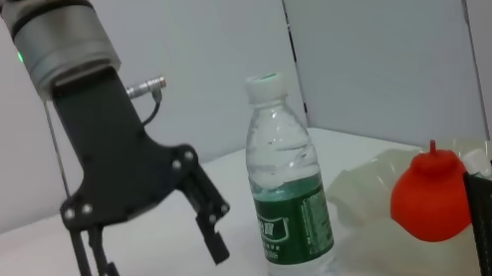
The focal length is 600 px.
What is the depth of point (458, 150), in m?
0.623
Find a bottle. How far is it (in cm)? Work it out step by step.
Pixel: (287, 182)
Opposite edges: (251, 189), (321, 176)
Span in pixels = √((321 − 251)² + (189 − 176)²) = 71 px
Real span ≈ 5.9 cm
Distance from the camera = focal length × real span / span in pixels = 600 × 5.9 / 71 = 49.9 cm
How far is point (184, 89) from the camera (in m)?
0.955
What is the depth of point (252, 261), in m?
0.580
